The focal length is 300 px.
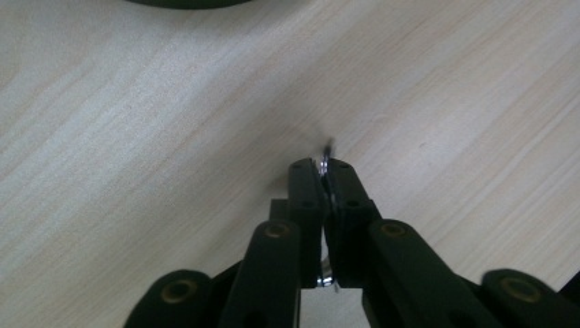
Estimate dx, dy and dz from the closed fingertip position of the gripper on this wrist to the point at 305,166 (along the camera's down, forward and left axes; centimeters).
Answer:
(-0.7, -0.1, 0.4)

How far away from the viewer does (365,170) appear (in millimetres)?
126

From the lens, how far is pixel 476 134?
0.441 ft

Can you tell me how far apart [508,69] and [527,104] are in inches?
0.81

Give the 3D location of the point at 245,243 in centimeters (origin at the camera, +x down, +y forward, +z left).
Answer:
(3.2, 12.0, 1.8)

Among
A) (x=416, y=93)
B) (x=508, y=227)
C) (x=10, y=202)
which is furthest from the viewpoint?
(x=508, y=227)

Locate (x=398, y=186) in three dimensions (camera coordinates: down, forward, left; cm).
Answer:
(1.0, 13.1, -4.8)

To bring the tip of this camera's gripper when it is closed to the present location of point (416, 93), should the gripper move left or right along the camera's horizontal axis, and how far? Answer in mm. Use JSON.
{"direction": "right", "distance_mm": 43}

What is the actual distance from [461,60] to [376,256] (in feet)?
0.338

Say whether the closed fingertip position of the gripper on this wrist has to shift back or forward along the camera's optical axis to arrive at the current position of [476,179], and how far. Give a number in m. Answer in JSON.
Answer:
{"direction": "forward", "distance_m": 0.025}

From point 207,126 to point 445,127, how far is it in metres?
0.101

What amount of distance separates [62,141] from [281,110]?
76 mm

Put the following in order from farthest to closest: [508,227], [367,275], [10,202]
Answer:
[508,227]
[10,202]
[367,275]

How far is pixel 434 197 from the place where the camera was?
13.6 centimetres

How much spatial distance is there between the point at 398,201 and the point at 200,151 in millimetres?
87

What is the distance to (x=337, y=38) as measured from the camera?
0.370 feet

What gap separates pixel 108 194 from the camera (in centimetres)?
10.6

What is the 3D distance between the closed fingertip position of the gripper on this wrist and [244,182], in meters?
0.028

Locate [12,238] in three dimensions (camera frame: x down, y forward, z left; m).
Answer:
(0.026, 0.101, 0.095)

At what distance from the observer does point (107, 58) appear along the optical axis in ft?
0.320

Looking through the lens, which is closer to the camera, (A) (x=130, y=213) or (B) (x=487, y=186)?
(A) (x=130, y=213)

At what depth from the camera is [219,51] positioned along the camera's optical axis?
105 mm

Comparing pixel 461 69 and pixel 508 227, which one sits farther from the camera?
pixel 508 227

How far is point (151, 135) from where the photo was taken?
105 millimetres

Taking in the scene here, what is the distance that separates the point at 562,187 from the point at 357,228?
0.143 meters

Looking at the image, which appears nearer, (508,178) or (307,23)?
(307,23)

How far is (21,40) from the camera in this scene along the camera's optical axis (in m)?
0.092
